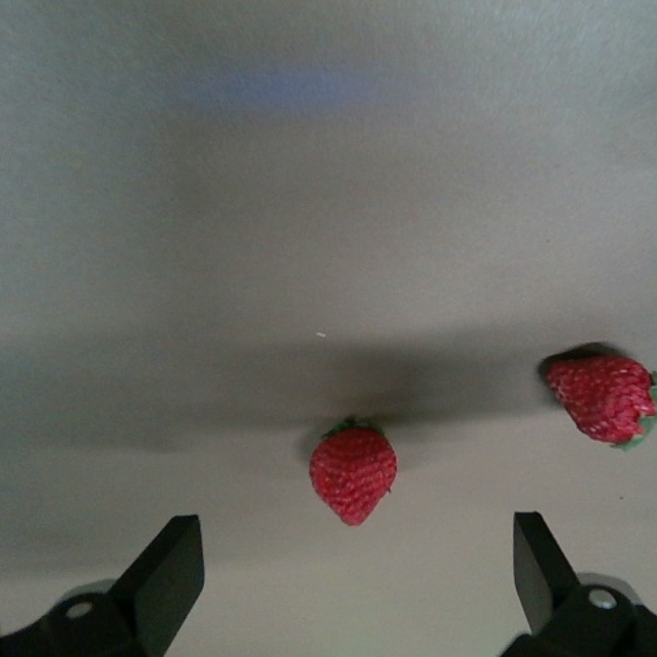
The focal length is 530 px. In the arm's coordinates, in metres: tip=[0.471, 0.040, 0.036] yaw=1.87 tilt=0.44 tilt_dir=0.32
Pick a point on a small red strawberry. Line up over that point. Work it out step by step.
Small red strawberry: pixel (355, 459)
Spot straight below the gripper: (361, 458)
Gap right in the image ≈ -0.002 m
Gap up in the image ≈ 0.001 m
Image right, in the arm's axes = (cos(yaw), sin(yaw)) = (cos(1.87), sin(1.87)) = (-0.295, 0.956)
Image up, in the arm's axes = (-sin(yaw), cos(yaw)) = (-0.956, -0.295)
Move = gap right * image right + gap up * image up = -0.002 * (-0.295, 0.956) + 0.001 * (-0.956, -0.295) = (0.000, -0.002) m
Goal = tip + move = (0.471, 0.040) + (0.000, -0.002) = (0.471, 0.038) m
Length of the move = sqrt(0.000^2 + (-0.002)^2) = 0.002 m
Lined up before the move (within 0.02 m)? 0.002 < 0.02, so yes
